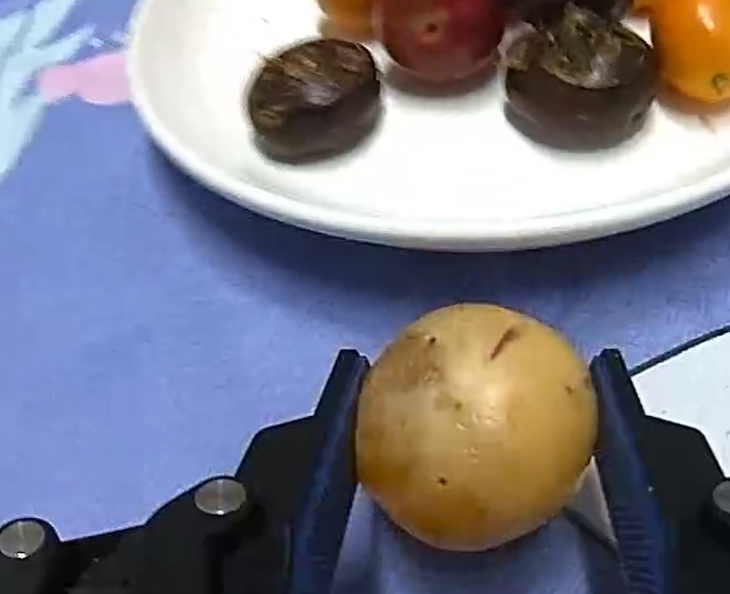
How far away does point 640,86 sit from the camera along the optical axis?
0.164 metres

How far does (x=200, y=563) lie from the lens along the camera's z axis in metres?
0.074

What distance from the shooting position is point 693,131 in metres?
0.174

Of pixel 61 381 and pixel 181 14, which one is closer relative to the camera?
pixel 61 381

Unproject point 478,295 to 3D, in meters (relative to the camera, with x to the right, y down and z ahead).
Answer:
(0.029, 0.000, 0.170)

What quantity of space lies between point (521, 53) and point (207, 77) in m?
0.107

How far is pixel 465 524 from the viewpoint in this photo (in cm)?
9.9

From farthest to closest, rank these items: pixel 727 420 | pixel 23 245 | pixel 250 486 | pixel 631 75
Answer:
pixel 23 245, pixel 631 75, pixel 727 420, pixel 250 486

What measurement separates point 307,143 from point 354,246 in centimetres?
3.2

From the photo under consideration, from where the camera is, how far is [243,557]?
78mm

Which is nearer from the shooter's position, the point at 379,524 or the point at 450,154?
the point at 379,524

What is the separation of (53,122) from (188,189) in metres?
0.090

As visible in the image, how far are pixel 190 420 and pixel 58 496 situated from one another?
45 mm

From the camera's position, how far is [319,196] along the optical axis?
0.602 feet

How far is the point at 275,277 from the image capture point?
186 millimetres

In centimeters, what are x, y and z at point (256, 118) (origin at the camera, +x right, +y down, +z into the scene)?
(-3.2, -5.0, 18.7)

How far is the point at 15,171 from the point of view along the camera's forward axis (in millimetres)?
241
